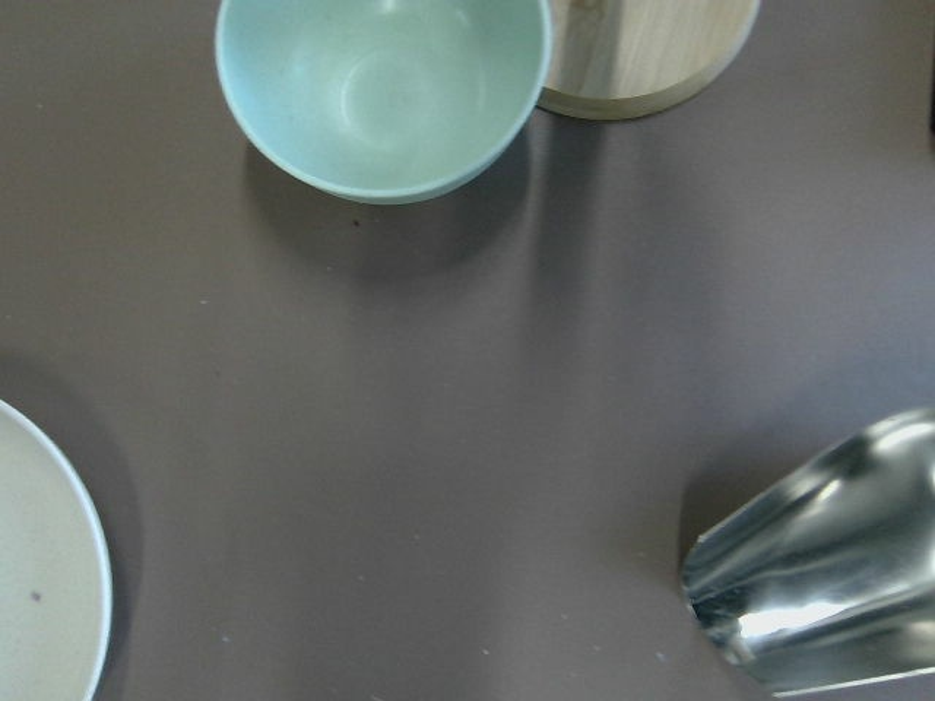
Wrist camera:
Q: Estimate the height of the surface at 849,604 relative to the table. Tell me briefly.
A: It's 0.019 meters up.
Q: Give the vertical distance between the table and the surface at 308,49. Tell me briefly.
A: It's 0.017 meters up.
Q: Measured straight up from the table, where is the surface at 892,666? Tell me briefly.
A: Its height is 0.021 meters.
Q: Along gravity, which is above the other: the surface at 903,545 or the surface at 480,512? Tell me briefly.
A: The surface at 903,545 is higher.
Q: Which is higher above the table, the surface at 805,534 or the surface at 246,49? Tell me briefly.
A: The surface at 246,49 is higher.
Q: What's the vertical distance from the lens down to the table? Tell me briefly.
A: It's 0.306 meters up.
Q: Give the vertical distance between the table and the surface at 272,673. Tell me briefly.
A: It's 0.000 meters up.
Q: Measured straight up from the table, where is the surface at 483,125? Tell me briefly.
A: It's 0.016 meters up.
